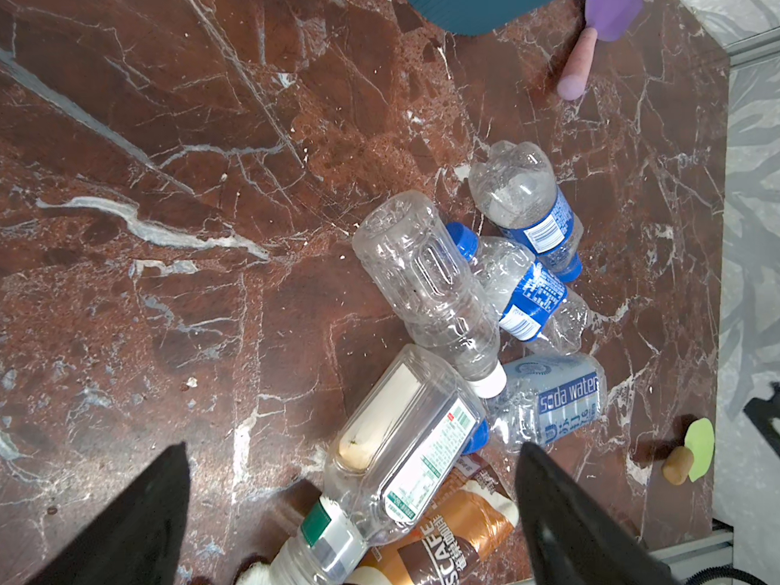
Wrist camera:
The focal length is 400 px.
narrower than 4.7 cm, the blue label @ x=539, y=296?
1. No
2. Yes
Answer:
2
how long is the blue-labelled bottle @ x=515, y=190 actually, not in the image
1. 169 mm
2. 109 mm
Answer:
2
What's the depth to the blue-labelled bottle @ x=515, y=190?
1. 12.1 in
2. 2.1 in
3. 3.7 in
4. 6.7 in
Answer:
1
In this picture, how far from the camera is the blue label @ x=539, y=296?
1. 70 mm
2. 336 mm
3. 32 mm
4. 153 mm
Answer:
2
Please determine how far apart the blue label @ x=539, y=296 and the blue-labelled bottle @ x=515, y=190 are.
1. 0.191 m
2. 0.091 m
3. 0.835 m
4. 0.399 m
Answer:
2
